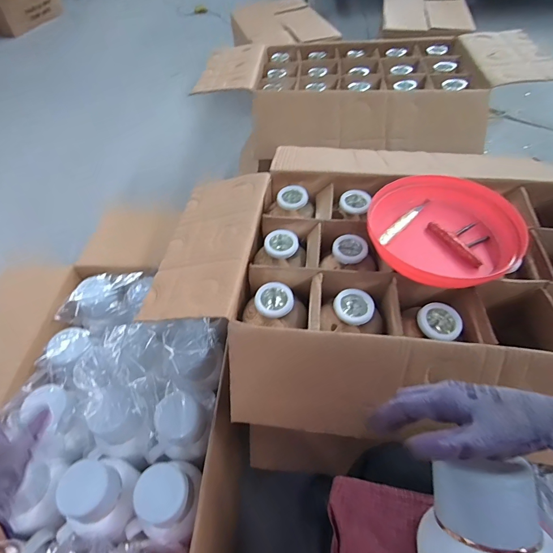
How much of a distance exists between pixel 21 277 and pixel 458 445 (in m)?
0.852

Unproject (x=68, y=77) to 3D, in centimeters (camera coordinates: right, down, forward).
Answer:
(-133.2, -126.8, 220.6)

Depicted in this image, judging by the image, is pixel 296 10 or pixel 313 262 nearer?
pixel 313 262

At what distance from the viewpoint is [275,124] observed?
3.036ft

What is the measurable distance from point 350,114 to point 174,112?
125.7cm

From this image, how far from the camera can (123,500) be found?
0.624 meters

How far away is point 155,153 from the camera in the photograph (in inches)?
68.68

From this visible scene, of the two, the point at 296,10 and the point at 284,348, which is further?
the point at 296,10

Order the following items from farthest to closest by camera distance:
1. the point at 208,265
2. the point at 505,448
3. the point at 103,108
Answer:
the point at 103,108, the point at 208,265, the point at 505,448

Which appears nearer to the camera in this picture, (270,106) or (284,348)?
(284,348)

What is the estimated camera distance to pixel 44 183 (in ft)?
5.351

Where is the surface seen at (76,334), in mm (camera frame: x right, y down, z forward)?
(-426, 123, 736)

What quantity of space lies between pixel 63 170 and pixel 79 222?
0.258 metres

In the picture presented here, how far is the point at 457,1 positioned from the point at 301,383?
2.132 m

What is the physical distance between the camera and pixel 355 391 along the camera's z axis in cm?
52.9

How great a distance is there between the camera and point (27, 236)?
158.4 cm

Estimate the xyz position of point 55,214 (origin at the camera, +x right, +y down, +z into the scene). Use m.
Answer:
(-1.054, -0.294, 1.648)

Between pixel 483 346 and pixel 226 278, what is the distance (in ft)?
1.206

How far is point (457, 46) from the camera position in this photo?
1.073 m

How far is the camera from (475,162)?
0.826 m

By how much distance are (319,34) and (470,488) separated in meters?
1.824

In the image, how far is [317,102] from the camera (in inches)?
34.00

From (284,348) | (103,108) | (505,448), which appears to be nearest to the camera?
(505,448)
